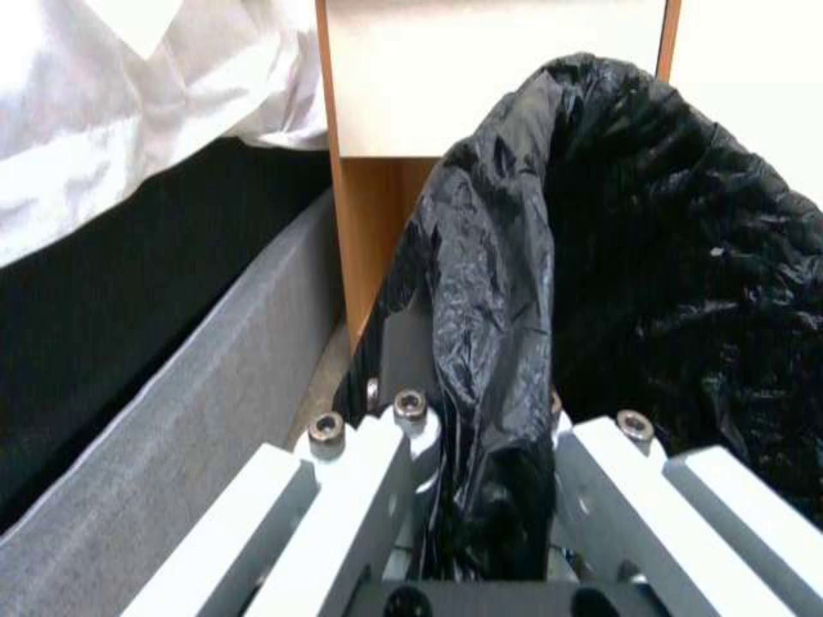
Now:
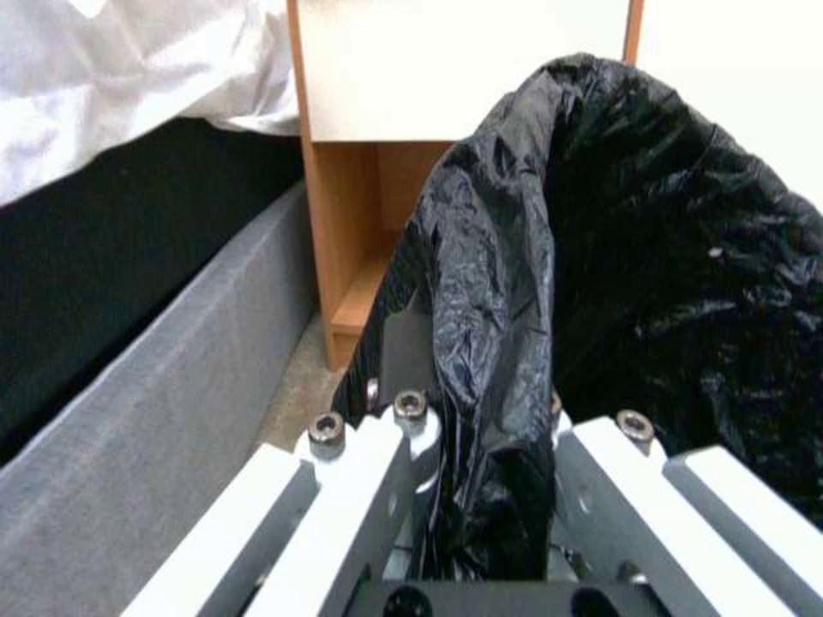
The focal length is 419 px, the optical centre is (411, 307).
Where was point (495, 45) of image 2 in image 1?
[524, 62]
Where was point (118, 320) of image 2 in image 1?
[158, 337]
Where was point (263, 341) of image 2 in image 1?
[291, 353]
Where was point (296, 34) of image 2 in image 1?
[326, 53]
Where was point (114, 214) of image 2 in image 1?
[154, 235]
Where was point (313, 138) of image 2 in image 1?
[342, 153]
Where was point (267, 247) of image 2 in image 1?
[294, 260]
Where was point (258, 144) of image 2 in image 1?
[287, 159]
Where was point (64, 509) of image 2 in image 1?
[111, 524]
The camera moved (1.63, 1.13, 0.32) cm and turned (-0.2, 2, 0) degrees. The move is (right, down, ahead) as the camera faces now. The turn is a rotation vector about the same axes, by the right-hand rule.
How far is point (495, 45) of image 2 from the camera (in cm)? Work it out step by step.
In image 1: (524, 62)
Lens distortion: small, but non-square pixels can throw off triangulation
Depth ≈ 44.5 cm
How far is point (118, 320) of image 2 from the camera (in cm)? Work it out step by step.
In image 1: (158, 337)
Lens distortion: small
Without the rotation = (158, 337) rotated by (0.2, -2, 0) degrees = (138, 336)
Shift in x = 138 − 118 = 20 px
Pixels from centre = 138 − 411 = -273 px
Depth = (focal length × move right − pixels from centre × move ahead) ÷ shift = (419 × 1.63 − (-273) × 0.32) ÷ 20 = (682.97 − (-87.36)) ÷ 20 = 770.33 ÷ 20 = 38.5 cm
